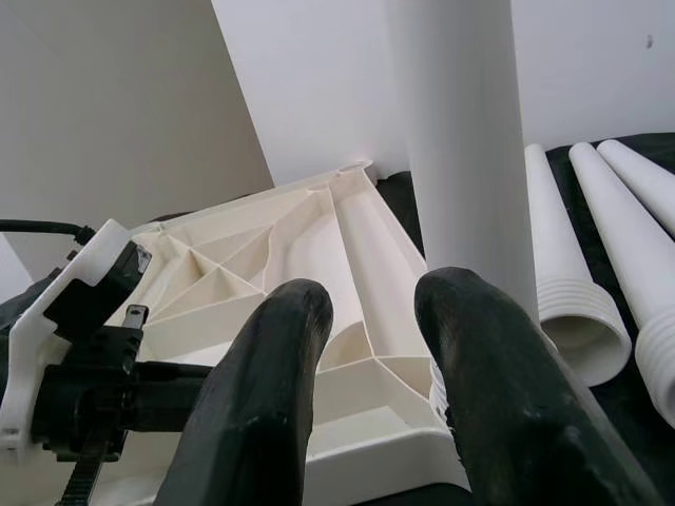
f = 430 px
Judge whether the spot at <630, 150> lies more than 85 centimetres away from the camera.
No.
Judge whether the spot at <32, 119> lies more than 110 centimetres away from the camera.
No.
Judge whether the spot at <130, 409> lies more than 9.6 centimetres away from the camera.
Yes.
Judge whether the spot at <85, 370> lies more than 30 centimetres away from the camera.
No.
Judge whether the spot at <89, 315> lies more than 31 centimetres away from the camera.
No.
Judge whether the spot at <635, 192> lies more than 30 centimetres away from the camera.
Yes.
